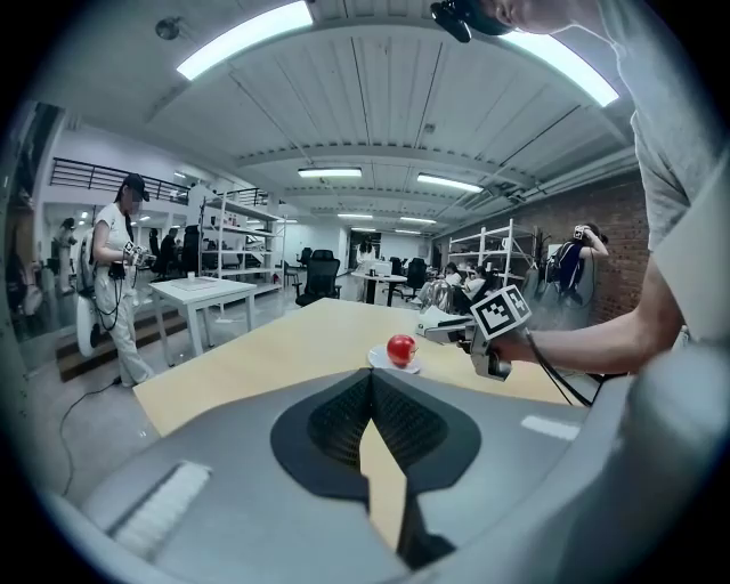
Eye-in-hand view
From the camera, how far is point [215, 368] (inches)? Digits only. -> 12.1
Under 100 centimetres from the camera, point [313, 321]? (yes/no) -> Yes.
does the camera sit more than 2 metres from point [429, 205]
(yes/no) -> Yes.
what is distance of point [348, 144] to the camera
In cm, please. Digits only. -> 226.0
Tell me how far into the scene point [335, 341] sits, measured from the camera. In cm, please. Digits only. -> 54.8
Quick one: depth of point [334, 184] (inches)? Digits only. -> 153.3
